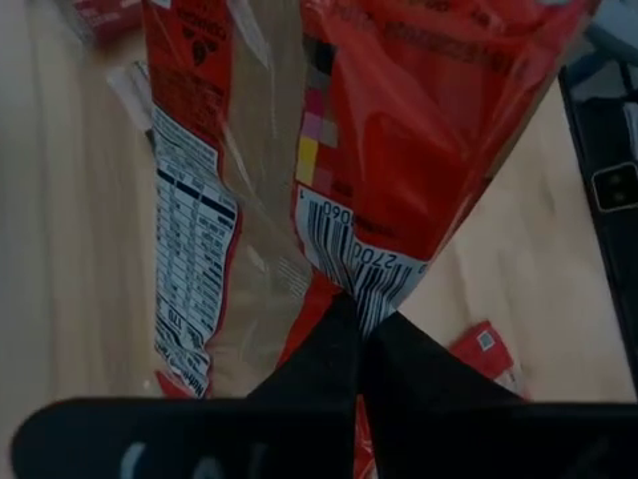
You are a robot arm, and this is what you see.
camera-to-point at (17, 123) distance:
10.0 inches
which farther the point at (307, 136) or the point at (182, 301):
The point at (182, 301)
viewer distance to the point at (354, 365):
2.7 inches
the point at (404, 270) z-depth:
3.6 inches
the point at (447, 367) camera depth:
2.7 inches
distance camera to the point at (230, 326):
5.8 inches
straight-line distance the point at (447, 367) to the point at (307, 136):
2.2 inches
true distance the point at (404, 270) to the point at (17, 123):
10.4 inches
